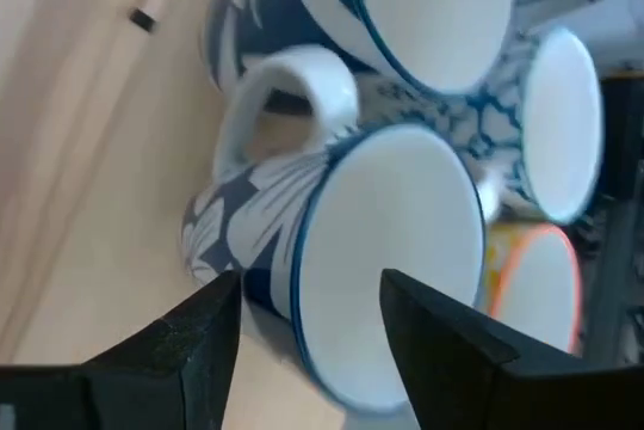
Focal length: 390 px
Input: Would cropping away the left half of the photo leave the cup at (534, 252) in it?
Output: yes
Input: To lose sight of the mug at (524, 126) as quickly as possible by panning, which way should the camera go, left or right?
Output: left
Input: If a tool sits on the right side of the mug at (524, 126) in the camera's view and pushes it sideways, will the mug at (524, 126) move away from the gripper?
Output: no
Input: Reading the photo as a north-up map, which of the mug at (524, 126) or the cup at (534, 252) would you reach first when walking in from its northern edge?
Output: the mug
